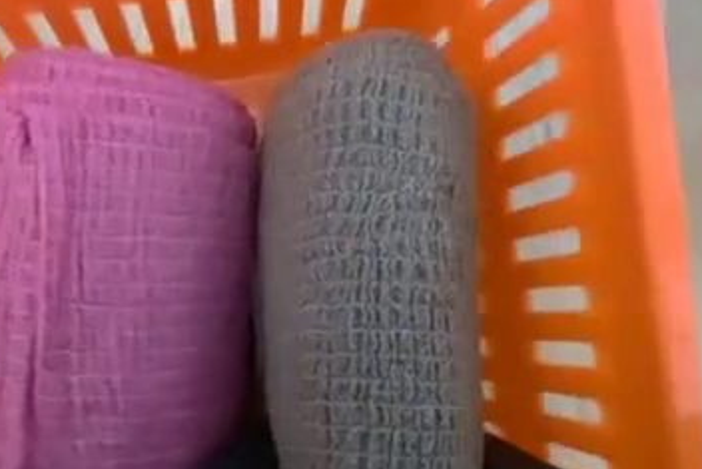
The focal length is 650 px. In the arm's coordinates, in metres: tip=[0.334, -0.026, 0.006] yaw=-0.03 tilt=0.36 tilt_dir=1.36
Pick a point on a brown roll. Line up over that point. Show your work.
Brown roll: pixel (367, 280)
Going straight down, the gripper lands at: (358, 440)
Gap right in the picture ≈ -0.003 m
Gap up in the picture ≈ 0.025 m
Picture right, in the arm's axes = (cos(yaw), sin(yaw)) = (cos(-0.03), sin(-0.03)) = (1.000, -0.030)
Picture up, in the arm's axes = (-sin(yaw), cos(yaw)) = (0.030, 1.000)
Move = gap right × picture right + gap up × picture up = -0.003 × (1.000, -0.030) + 0.025 × (0.030, 1.000) = (-0.002, 0.025) m
Goal = tip + move = (0.334, -0.026) + (-0.002, 0.025) = (0.332, -0.001) m
Length of the move = √((-0.002)² + 0.025²) = 0.025 m
Lined up already (within 0.02 m)? 0.025 ≥ 0.02, so no
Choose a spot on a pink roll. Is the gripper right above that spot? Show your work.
Pink roll: pixel (96, 304)
Going straight down, the gripper lands at: (358, 440)
Gap right in the picture ≈ -0.038 m
Gap up in the picture ≈ 0.023 m
Picture right, in the arm's axes = (cos(yaw), sin(yaw)) = (cos(-0.03), sin(-0.03)) = (1.000, -0.030)
Picture up, in the arm's axes = (-sin(yaw), cos(yaw)) = (0.030, 1.000)
Move = gap right × picture right + gap up × picture up = -0.038 × (1.000, -0.030) + 0.023 × (0.030, 1.000) = (-0.037, 0.024) m
Goal = tip + move = (0.334, -0.026) + (-0.037, 0.024) = (0.297, -0.002) m
Length of the move = √((-0.037)² + 0.024²) = 0.044 m
Lined up (within 0.02 m)? 0.044 ≥ 0.02, so no
